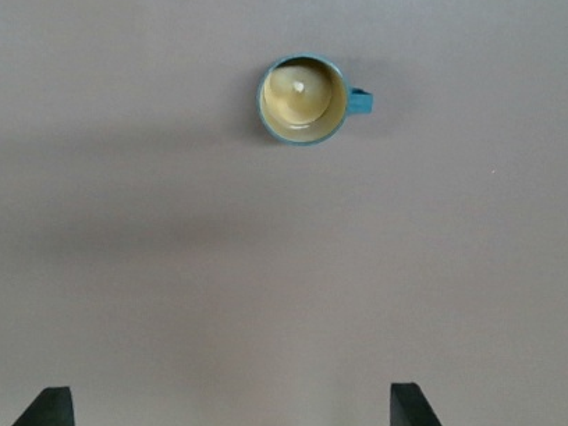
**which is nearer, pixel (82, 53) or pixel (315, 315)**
pixel (82, 53)

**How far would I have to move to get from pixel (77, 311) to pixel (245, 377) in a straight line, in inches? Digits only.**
8.7

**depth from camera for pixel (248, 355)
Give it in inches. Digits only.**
26.2

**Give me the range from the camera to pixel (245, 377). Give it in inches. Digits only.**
26.6

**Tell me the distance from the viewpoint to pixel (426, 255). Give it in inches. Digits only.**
24.7

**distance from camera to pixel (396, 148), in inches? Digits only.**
23.2

